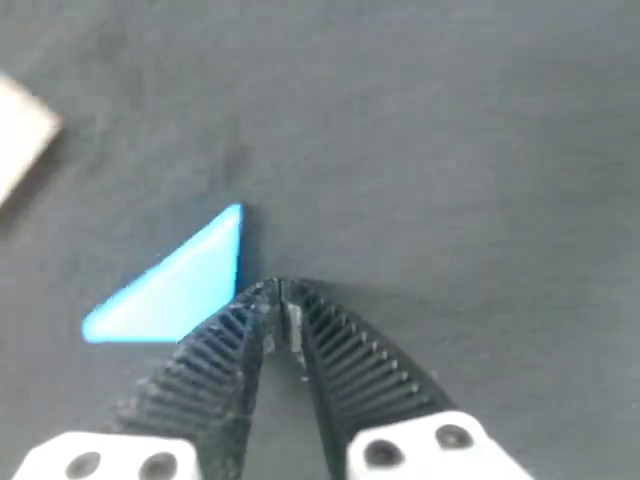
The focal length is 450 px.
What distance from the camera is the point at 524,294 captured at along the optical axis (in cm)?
12.3

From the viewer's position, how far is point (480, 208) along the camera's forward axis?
0.112 metres

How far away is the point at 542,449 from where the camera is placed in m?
0.145

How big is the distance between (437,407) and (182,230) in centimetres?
6.7

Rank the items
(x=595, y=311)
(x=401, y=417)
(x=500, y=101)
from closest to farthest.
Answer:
1. (x=401, y=417)
2. (x=500, y=101)
3. (x=595, y=311)

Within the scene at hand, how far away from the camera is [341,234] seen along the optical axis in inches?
4.39

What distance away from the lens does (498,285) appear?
121 mm

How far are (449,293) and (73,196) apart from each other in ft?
0.310

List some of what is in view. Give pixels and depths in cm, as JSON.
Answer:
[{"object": "blue triangle", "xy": [171, 285], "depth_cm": 11.1}]

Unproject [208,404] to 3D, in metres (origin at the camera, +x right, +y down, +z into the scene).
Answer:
(-0.020, 0.032, 0.084)

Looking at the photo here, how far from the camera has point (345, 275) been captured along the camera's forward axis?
116 mm

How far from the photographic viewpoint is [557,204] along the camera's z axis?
11.4 centimetres

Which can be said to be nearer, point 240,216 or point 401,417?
point 401,417

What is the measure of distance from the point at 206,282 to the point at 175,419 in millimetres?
37

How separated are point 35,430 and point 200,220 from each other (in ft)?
0.253

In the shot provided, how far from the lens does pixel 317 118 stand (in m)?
0.101

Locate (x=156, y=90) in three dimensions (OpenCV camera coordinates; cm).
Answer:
(-3.3, -3.0, 9.5)

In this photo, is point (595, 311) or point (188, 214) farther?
point (595, 311)
